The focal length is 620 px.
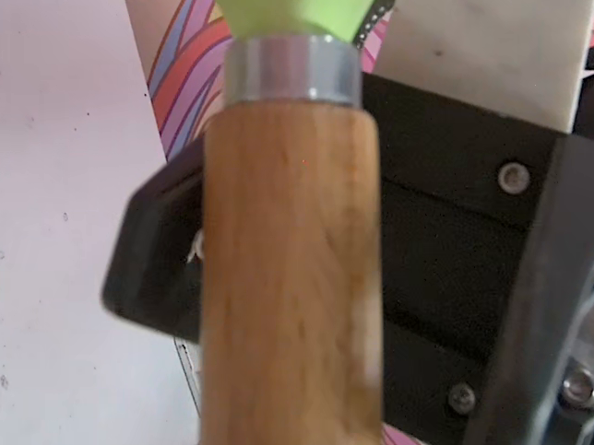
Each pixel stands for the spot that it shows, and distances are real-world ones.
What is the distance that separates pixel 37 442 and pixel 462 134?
13.71 inches

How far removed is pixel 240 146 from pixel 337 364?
0.028m

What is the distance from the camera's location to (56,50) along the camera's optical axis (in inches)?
18.45

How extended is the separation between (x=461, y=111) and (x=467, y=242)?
2.9cm

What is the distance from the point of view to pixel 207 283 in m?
0.082

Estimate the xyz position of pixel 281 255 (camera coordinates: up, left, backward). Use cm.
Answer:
(-0.3, 0.2, -7.9)

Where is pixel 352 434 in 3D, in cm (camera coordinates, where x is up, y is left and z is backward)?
(-2.4, -0.7, -8.1)

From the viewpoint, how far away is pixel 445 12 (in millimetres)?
151

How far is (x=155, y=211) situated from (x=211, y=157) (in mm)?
12

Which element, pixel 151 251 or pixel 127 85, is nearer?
pixel 151 251

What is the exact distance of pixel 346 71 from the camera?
82 millimetres

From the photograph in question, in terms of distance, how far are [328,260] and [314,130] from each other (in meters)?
0.016

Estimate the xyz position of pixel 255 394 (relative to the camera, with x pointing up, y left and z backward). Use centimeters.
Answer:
(-1.9, 0.5, -7.9)

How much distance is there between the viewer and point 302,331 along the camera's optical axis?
79 millimetres

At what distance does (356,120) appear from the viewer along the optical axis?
0.081 metres

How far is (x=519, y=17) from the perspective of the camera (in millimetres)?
145

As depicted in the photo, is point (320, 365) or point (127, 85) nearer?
point (320, 365)

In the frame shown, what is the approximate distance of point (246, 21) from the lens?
0.267ft

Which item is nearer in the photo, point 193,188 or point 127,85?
point 193,188

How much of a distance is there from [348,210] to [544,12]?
93 millimetres

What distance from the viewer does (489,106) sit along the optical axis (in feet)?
0.503
